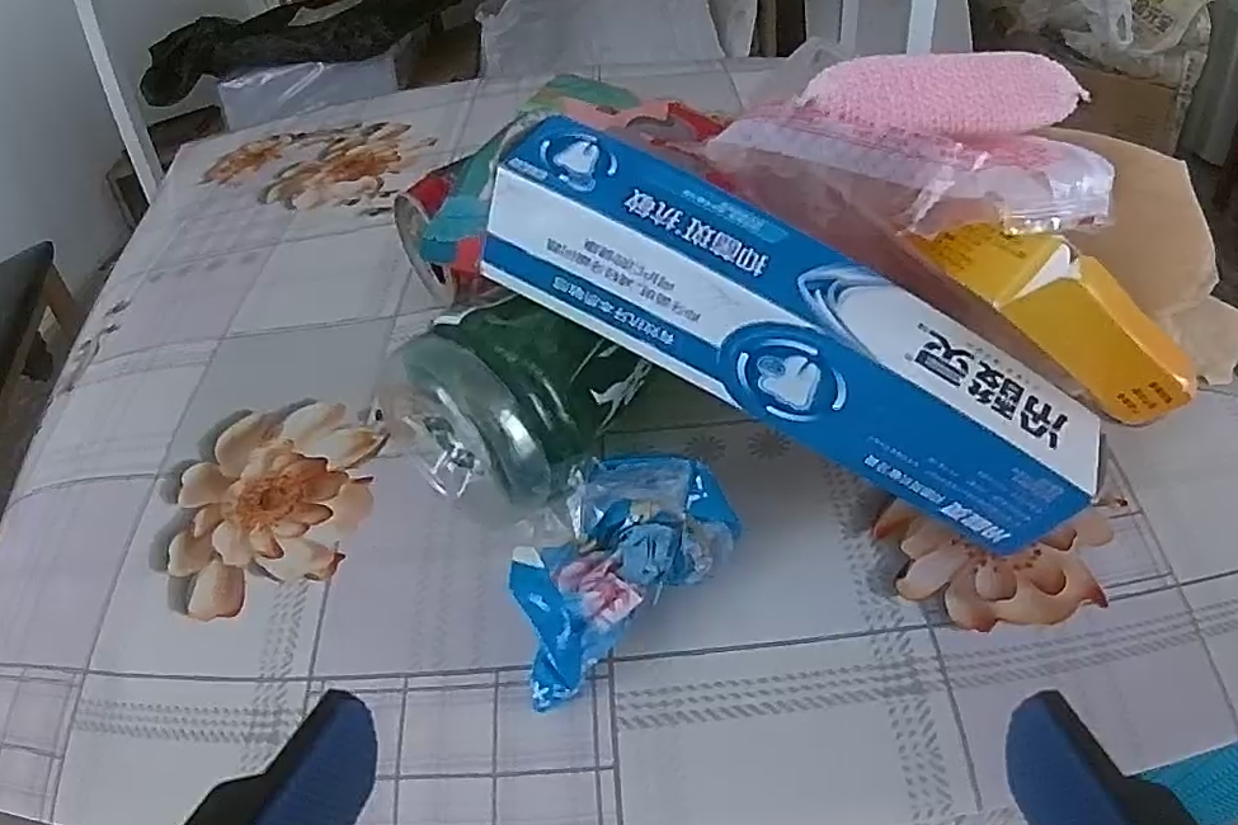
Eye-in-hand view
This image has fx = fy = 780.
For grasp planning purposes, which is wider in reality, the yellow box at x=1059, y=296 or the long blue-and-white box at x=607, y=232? The long blue-and-white box
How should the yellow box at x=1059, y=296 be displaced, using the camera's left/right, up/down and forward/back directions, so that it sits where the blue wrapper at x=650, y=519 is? Left 11.4 centimeters; down 6.3 centimeters; forward 3.2 centimeters
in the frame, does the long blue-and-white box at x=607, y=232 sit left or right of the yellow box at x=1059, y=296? Left
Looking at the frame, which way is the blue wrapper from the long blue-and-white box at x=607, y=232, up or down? Down
